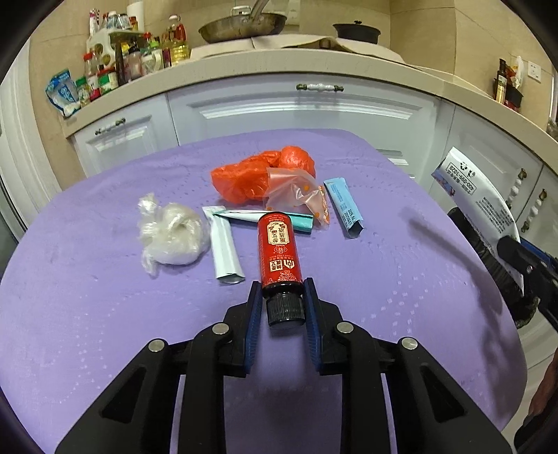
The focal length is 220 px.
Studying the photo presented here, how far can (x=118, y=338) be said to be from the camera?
11.0cm

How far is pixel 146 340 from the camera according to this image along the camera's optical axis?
113 millimetres

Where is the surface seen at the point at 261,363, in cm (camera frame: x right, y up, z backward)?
(-1.2, -7.5, -10.8)

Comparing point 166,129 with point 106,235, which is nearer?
point 106,235

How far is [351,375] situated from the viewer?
0.174 feet

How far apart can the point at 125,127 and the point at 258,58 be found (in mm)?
413

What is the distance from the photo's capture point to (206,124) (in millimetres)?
491

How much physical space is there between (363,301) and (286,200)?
0.316 ft

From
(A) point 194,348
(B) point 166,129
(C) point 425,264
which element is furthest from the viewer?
(B) point 166,129

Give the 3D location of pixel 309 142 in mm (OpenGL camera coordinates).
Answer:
(43, 149, -322)

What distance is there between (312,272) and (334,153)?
0.686ft

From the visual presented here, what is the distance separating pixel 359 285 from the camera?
0.141 meters

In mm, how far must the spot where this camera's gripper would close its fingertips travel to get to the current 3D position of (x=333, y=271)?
44

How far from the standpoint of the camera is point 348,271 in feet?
0.494

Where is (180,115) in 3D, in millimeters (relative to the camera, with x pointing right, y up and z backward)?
(-271, 315, -458)

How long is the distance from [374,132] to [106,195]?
0.667 meters

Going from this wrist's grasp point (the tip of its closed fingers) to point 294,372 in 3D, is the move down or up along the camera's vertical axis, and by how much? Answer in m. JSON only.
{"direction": "down", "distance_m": 0.044}

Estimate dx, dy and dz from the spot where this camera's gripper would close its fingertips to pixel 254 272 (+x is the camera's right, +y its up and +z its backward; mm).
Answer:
(-20, 7, -24)

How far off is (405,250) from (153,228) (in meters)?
0.207

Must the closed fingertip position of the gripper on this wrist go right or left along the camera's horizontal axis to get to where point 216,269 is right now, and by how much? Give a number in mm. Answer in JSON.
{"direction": "left", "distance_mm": 47}

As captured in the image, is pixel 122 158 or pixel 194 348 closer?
pixel 194 348

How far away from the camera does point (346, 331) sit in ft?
0.240

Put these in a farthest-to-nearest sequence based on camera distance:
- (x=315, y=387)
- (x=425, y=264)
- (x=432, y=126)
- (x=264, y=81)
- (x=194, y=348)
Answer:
(x=432, y=126) > (x=264, y=81) > (x=425, y=264) > (x=315, y=387) > (x=194, y=348)

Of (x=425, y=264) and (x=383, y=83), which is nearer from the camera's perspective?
(x=425, y=264)

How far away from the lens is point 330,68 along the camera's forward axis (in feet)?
1.288

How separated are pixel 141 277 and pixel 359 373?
17.2 cm

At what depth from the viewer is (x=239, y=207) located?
0.674 feet
